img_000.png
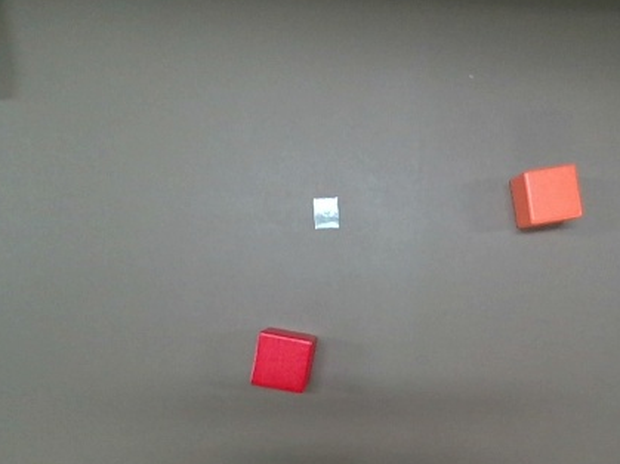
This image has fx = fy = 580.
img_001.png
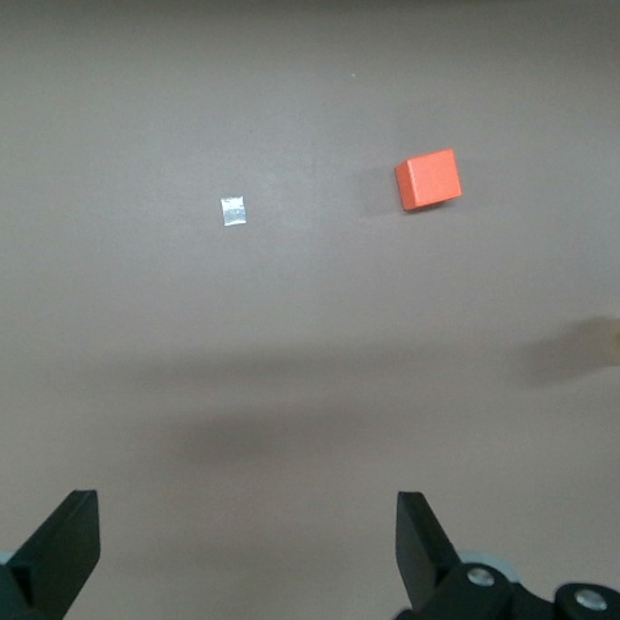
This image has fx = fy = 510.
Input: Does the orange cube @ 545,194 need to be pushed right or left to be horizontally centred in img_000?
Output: Left
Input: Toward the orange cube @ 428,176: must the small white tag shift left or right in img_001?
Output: Right
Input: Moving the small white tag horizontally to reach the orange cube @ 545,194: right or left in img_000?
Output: Right
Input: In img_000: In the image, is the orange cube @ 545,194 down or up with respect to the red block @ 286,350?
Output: Up
